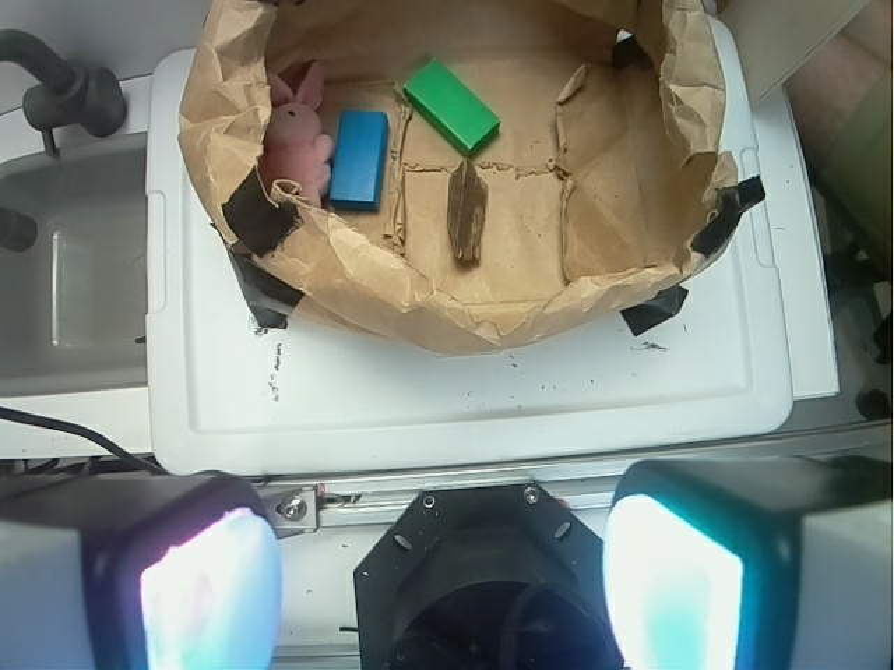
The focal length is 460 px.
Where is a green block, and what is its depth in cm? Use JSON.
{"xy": [450, 105], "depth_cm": 29.2}
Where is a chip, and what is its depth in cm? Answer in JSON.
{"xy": [464, 212], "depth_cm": 28.7}
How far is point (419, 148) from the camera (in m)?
0.305
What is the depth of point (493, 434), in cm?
28.6
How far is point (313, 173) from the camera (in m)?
0.278
